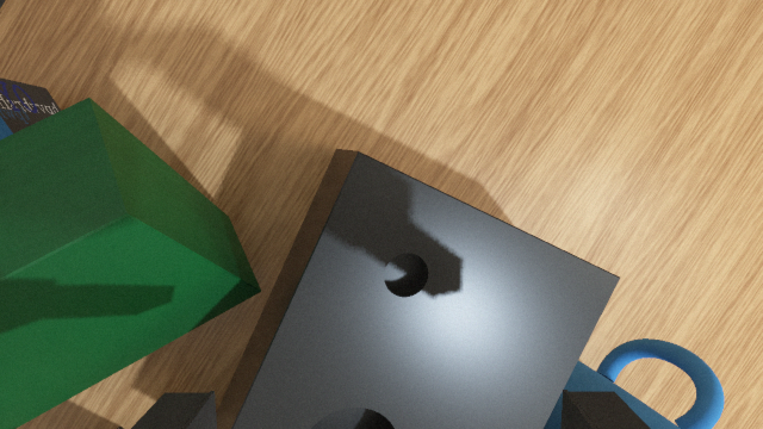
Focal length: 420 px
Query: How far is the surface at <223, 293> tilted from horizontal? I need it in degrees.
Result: ~54°
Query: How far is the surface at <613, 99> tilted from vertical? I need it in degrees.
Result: ~90°
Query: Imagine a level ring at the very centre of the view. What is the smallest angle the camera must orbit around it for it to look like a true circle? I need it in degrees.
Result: ~15°
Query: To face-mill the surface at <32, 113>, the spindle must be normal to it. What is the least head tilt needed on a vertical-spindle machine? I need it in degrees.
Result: ~90°
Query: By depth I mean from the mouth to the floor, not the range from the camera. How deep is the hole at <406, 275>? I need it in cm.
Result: ~0.8 centimeters
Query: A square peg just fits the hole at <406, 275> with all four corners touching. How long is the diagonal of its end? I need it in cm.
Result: ~1.6 centimeters
